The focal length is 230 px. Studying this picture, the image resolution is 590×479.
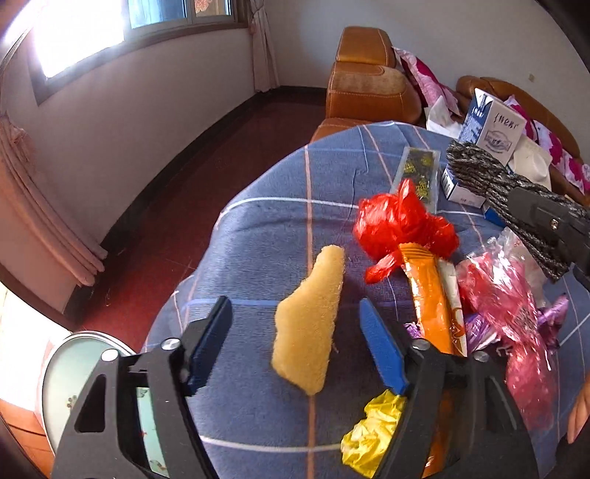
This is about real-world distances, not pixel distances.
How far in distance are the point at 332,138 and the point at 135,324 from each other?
0.94 meters

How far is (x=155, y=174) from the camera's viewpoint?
110.1 centimetres

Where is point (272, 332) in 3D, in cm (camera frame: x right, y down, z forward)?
(-1.4, 5.5, 13.0)

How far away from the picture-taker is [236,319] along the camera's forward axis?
13.4 centimetres

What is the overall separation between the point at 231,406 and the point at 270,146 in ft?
5.09

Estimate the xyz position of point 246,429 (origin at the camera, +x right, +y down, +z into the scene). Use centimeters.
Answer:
(-2.7, 10.5, 9.3)

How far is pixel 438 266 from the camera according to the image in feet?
0.38

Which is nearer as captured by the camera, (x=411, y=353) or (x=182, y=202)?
(x=411, y=353)

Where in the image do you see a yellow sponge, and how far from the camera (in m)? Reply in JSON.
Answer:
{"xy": [310, 321], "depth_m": 0.106}

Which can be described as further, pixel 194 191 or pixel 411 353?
pixel 194 191

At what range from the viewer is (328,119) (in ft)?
2.73

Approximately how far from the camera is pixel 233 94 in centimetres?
158.2

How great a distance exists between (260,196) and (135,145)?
1154 millimetres

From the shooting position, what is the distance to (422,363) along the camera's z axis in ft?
0.19

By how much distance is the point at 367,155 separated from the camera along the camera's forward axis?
0.802 feet

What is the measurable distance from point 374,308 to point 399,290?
7.0 centimetres

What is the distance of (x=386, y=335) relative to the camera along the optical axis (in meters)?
0.08

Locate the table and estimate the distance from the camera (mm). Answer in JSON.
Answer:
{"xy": [266, 236], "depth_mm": 171}

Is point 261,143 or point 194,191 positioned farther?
point 261,143
